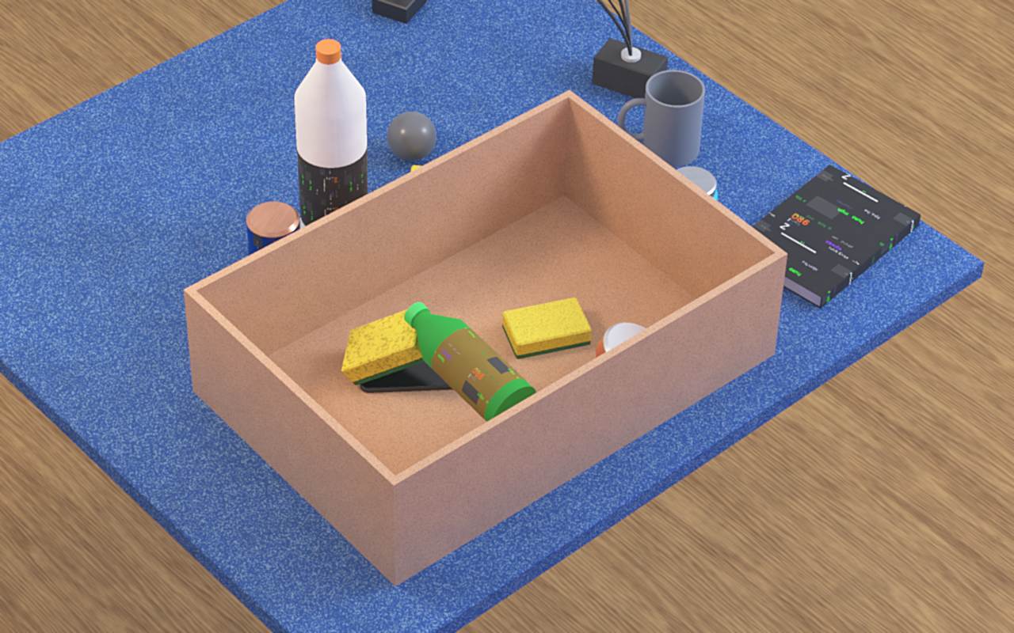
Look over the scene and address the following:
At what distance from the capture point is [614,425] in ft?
10.03

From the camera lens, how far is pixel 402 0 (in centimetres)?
368.4

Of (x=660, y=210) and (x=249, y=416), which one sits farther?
(x=660, y=210)

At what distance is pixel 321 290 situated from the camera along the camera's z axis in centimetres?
319.4

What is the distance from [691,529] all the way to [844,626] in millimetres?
307

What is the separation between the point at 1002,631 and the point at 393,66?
4.475 feet

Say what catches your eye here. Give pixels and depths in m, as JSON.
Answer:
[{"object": "mug", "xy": [670, 116], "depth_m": 3.416}, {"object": "book", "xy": [834, 233], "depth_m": 3.357}]

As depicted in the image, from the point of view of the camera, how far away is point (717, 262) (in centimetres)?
321.0

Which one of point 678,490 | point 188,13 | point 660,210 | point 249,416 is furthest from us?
point 188,13

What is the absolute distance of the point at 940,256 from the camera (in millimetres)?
3357

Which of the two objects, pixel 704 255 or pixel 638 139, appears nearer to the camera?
pixel 704 255

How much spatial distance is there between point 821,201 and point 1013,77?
1.86 metres

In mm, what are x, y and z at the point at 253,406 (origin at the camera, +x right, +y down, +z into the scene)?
(-296, 105, 3027)

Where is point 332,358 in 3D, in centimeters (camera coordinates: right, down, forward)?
(-21.6, 5.1, 319.6)

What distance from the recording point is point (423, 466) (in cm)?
284.0

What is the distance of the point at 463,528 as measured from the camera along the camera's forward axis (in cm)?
296.5

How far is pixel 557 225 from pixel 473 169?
0.572 ft

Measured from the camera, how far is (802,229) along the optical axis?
336.1cm
